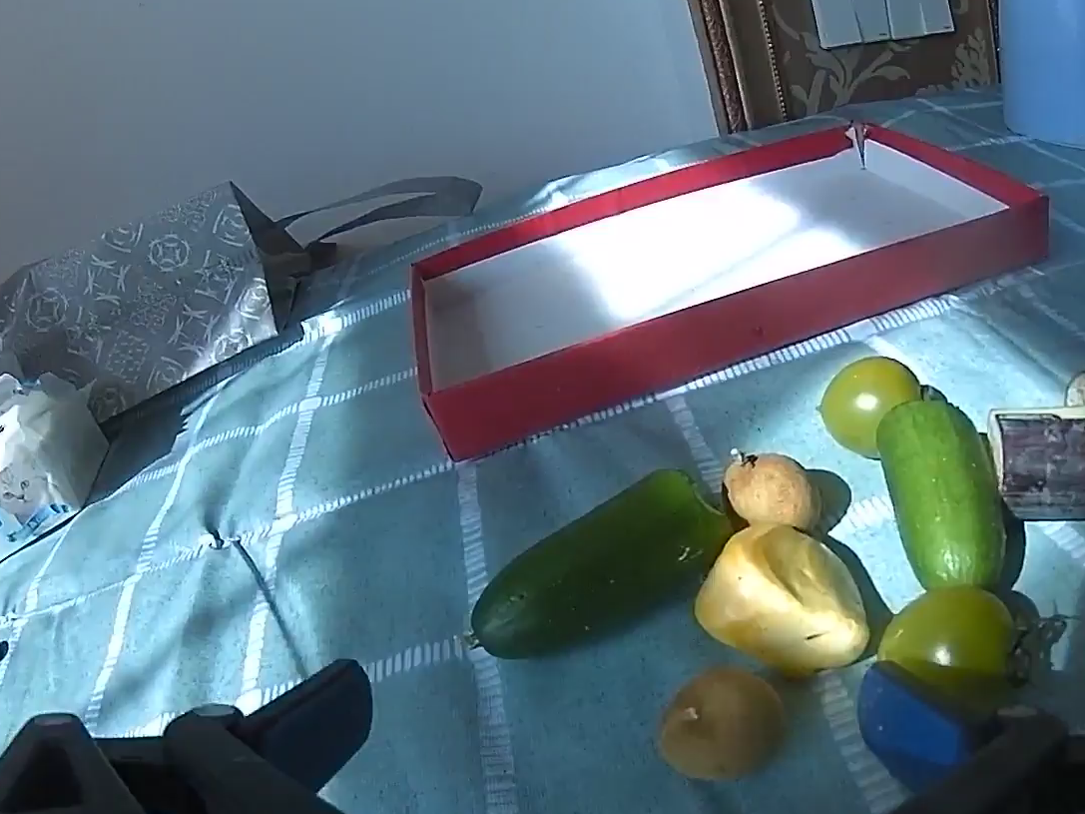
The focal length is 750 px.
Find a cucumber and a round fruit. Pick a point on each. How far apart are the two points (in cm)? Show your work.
Cucumber: pixel (648, 542), depth ≈ 20.7 cm
Round fruit: pixel (869, 385), depth ≈ 23.3 cm
Gap in the image plane ≈ 8.9 cm
Depth gap = 23.3 − 20.7 = 2.6 cm
Total distance = √(gap in the image plane² + depth gap²) = √(8.9² + 2.6²) = 9.3 cm
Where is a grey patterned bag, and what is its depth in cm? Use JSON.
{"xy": [132, 313], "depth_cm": 44.1}
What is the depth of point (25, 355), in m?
0.407
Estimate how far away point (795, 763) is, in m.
0.169
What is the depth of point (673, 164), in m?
0.578
